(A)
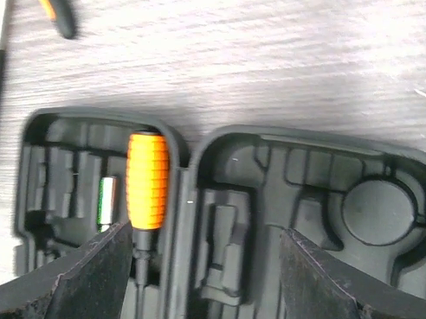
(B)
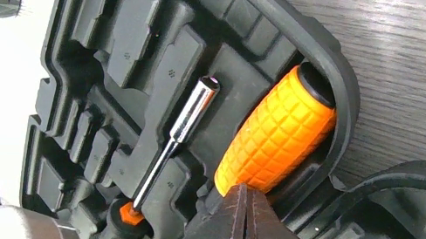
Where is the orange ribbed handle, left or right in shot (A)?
left
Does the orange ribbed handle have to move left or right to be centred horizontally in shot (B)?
left
